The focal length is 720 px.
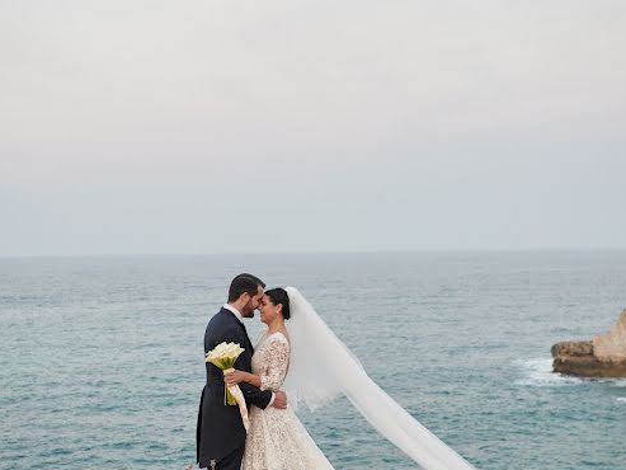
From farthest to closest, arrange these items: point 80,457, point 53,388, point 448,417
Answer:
point 53,388
point 448,417
point 80,457

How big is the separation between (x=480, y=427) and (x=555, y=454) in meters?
4.87

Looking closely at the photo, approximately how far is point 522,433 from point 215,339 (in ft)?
98.0

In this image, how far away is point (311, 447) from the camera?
26.5ft

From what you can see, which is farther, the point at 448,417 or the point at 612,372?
the point at 612,372

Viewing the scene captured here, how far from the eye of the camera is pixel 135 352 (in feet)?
197

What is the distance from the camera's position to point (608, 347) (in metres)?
49.2

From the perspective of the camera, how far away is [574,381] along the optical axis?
46.9 metres

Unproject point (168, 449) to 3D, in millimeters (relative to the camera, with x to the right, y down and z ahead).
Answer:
(-6305, 9348, 30872)

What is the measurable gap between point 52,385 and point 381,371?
22.3m

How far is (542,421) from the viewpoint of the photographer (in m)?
36.6

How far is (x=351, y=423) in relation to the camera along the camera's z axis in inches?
1425

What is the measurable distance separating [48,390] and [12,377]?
6127 mm

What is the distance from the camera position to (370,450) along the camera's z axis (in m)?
30.8

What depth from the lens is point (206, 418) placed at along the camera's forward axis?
7732mm

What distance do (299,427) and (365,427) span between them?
2840cm

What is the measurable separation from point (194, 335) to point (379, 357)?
20192 millimetres

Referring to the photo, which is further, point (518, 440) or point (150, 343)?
point (150, 343)

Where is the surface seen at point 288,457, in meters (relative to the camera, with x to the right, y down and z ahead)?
(-0.27, 2.51, 7.95)

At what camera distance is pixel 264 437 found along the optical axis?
26.0 ft

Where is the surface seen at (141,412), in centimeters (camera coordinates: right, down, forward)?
(-933, 968, 3863)

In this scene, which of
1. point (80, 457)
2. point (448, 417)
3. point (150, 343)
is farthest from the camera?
point (150, 343)
